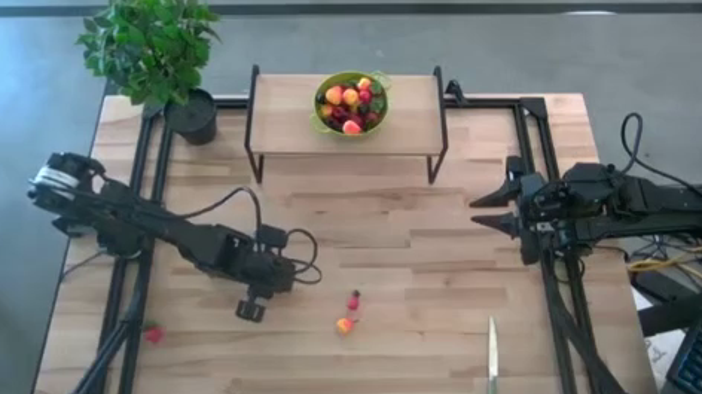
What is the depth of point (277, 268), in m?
0.798
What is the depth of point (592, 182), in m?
0.713
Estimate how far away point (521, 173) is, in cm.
83.2
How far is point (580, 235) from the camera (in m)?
0.893
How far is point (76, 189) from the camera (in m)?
0.697
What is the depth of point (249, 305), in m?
0.901
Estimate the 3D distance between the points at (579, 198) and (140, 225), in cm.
66.9
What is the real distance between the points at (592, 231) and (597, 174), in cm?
22.5
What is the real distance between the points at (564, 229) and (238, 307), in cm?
64.5
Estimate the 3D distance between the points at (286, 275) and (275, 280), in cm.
3.1
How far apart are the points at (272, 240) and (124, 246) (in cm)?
27.6
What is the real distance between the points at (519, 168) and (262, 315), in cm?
54.3
